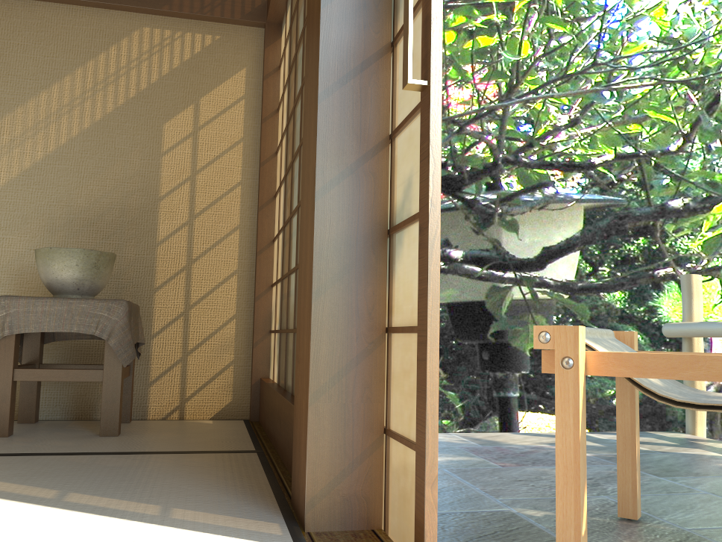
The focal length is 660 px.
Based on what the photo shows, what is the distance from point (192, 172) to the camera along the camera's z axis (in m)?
3.66

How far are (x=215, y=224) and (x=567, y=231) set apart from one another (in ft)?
16.4

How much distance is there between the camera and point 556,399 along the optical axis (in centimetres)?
164

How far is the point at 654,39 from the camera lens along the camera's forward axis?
283 inches

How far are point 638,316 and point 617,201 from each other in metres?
1.27

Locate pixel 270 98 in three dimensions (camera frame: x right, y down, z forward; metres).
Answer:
(-0.51, -0.97, 3.73)

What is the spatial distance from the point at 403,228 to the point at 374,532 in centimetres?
73

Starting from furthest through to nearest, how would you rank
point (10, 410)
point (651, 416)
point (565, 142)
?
point (565, 142), point (651, 416), point (10, 410)

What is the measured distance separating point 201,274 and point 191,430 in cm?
91

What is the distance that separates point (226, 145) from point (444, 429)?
5.32 meters

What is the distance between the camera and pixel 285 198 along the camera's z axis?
3168mm

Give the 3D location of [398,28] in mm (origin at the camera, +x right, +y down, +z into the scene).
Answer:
(97, -626, 1712)

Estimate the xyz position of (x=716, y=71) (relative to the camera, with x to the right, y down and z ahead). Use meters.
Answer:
(3.60, -2.02, 6.75)

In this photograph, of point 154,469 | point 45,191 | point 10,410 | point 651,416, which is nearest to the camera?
point 154,469

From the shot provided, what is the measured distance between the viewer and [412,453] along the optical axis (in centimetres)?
144

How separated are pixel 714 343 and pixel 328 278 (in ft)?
20.0

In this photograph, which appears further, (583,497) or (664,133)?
(664,133)

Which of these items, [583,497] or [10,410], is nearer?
[583,497]

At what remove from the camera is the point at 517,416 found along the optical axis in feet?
25.0

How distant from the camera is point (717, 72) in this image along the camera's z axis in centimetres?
674

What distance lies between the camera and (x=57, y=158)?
3.51m

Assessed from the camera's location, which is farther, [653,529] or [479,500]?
[479,500]

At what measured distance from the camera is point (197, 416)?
3.55 metres
